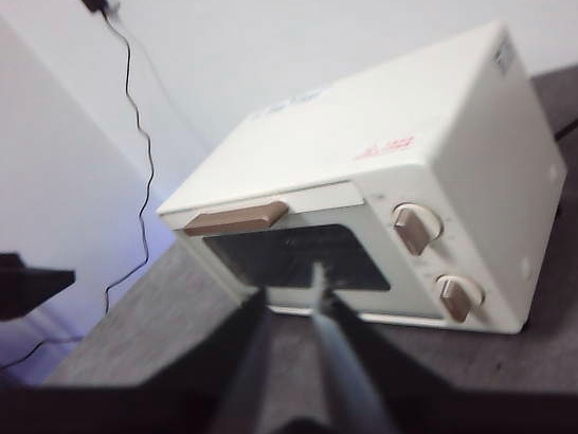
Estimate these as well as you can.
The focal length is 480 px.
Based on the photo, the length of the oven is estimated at 396 millimeters.
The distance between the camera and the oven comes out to 341 millimeters.
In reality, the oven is 262 millimeters wide.
